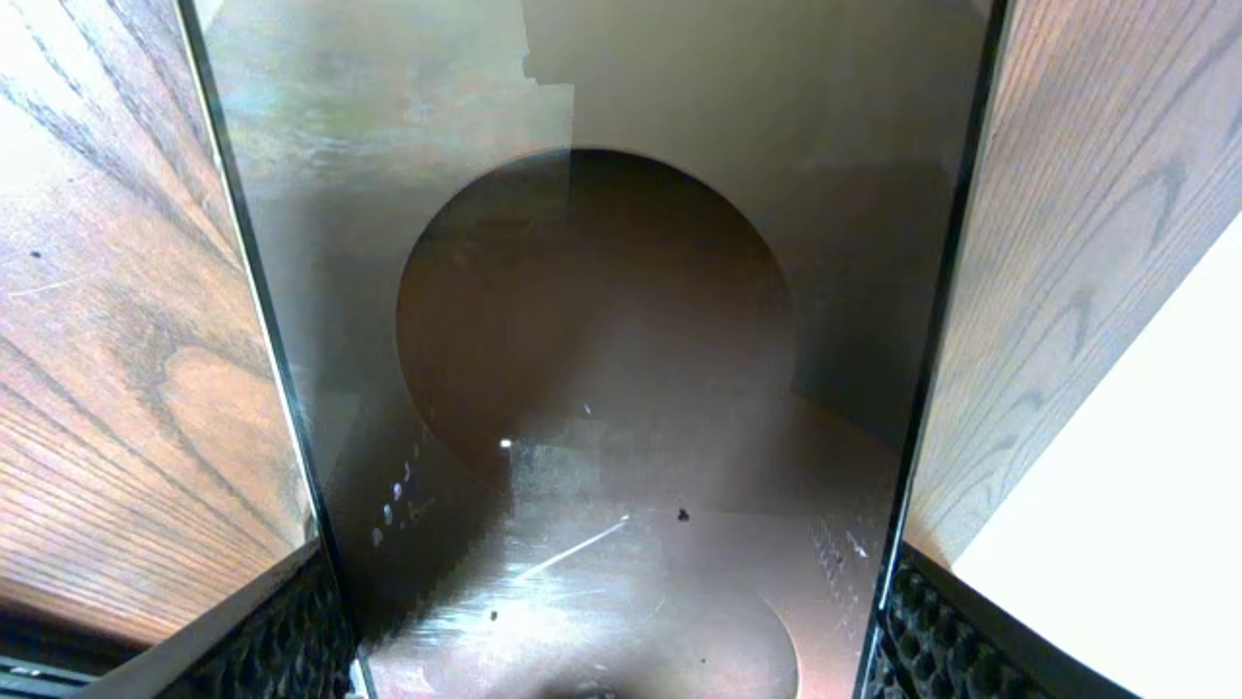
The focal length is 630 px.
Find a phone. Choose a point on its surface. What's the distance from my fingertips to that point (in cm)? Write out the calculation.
Where the fingertips would meet: pixel (619, 574), depth ≈ 9.5 cm
Phone: pixel (602, 204), depth ≈ 7.1 cm
Forward = object depth − fingertip depth = 7.1 − 9.5 = -2.4 cm
Right of the fingertips ≈ -0.2 cm
Down from the fingertips ≈ -5.0 cm
Distance = √(forward² + right² + down²) = √((-2.4)² + (-0.2)² + (-5.0)²) = 5.5 cm
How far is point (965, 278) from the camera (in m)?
0.361
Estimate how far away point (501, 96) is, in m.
0.067
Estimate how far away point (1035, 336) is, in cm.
45.5
